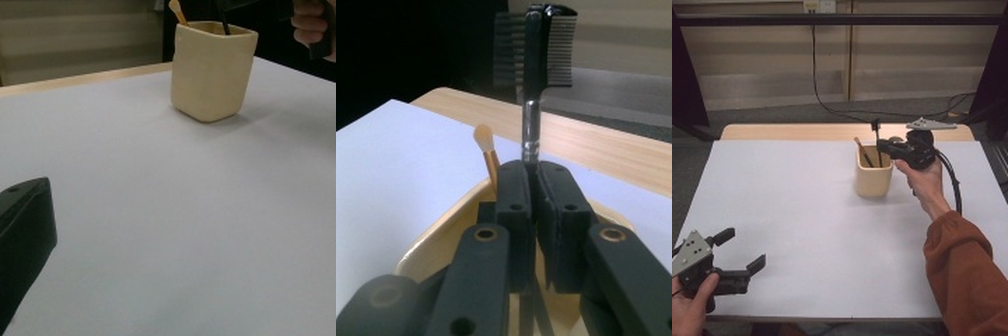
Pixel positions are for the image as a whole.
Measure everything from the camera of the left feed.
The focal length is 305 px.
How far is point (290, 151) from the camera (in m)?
0.358
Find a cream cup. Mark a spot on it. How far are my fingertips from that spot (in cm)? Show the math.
Where the fingertips would meet: pixel (194, 188), depth ≈ 11.4 cm
Cream cup: pixel (213, 69), depth ≈ 35.3 cm
Forward = object depth - fingertip depth = 35.3 - 11.4 = 23.9 cm
Right of the fingertips ≈ 4.3 cm
Down from the fingertips ≈ -12.3 cm
Total distance = sqrt(forward^2 + right^2 + down^2) = sqrt(23.9^2 + 4.3^2 + (-12.3)^2) = 27.2 cm
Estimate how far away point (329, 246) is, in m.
0.238
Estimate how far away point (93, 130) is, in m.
0.359
